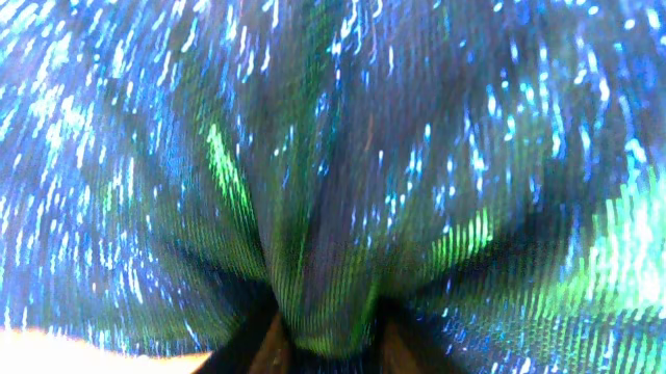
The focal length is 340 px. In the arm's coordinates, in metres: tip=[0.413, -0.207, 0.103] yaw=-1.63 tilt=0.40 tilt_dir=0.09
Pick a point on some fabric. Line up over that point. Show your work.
Fabric: at (340, 154)
Spot straight below the gripper: (330, 307)
Gap right in the picture ~ 0.002 m
Gap up in the picture ~ 0.043 m
Picture right, in the arm's axes = (cos(yaw), sin(yaw)) = (cos(-1.63), sin(-1.63)) = (-0.059, -0.998)
Picture up, in the arm's axes = (-sin(yaw), cos(yaw)) = (0.998, -0.059)
Move = gap right * picture right + gap up * picture up = 0.002 * (-0.059, -0.998) + 0.043 * (0.998, -0.059) = (0.043, -0.005) m
Goal = tip + move = (0.413, -0.207) + (0.043, -0.005) = (0.456, -0.212) m
Length of the move = sqrt(0.043**2 + (-0.005)**2) = 0.043 m
Lined up to begin with (within 0.02 m)? 0.043 >= 0.02, so no
